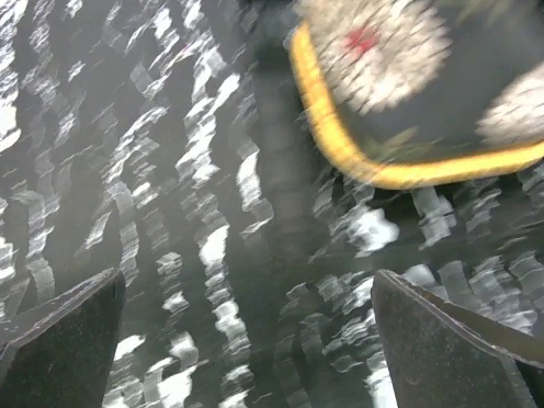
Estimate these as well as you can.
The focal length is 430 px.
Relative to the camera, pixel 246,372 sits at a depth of 0.298 meters.
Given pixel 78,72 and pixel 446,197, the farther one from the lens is pixel 78,72.
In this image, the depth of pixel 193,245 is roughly 0.343 meters.
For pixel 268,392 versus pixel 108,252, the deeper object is pixel 108,252.
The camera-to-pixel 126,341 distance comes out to 0.309 meters.
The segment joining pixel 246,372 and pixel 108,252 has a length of 0.147 meters.
